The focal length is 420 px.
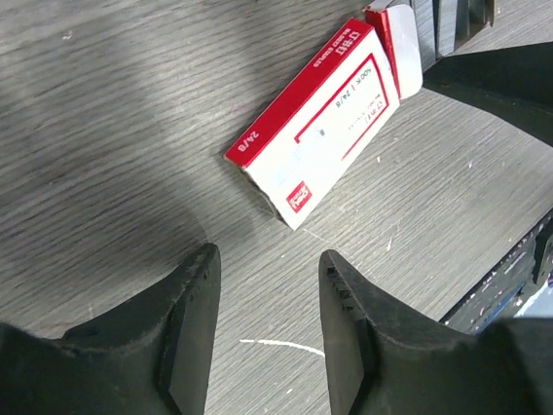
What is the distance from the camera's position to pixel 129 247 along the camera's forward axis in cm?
13.0

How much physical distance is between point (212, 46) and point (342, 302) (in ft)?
0.27

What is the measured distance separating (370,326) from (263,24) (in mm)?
98

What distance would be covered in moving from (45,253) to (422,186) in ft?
0.61

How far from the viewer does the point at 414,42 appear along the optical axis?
0.16m

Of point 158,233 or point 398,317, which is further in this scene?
point 158,233

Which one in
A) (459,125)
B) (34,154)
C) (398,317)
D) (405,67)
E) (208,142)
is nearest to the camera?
(398,317)

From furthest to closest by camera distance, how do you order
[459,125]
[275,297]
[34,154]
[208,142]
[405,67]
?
1. [459,125]
2. [275,297]
3. [405,67]
4. [208,142]
5. [34,154]

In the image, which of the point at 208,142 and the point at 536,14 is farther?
the point at 536,14

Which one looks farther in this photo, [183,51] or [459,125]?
[459,125]

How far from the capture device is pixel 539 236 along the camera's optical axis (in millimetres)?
407

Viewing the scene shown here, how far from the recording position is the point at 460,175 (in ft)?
0.84

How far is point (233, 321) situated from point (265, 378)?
4.8cm

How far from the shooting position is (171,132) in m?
0.12

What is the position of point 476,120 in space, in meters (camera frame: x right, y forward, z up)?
(0.115, 0.242, 0.050)

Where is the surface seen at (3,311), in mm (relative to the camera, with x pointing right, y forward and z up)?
(-74, 112, -28)

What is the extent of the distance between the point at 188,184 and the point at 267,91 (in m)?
0.04

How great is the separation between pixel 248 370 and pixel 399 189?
0.12 m

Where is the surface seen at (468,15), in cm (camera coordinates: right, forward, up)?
(8.3, 18.0, 8.3)

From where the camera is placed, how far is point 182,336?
8.6 cm

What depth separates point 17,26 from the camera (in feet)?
0.30

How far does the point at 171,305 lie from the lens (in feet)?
0.29

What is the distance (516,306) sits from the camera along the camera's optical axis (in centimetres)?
43.2
